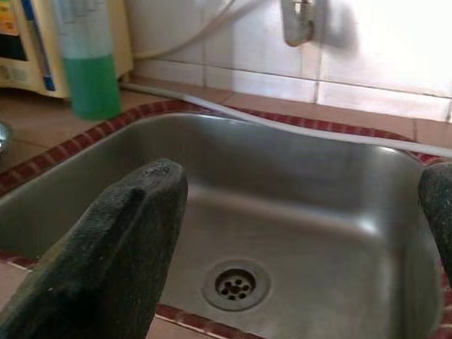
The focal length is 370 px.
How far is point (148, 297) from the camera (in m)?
0.075
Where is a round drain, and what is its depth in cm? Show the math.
Pixel: (237, 284)
Edges: (204, 285), (268, 285)
Span in pixels = 268 - 204 = 64 px
Real span ≈ 7.8 cm
Depth = focal length × real span / span in pixels = 370 × 7.8 / 64 = 45.1 cm
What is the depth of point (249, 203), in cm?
54.3
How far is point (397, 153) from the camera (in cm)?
43.3
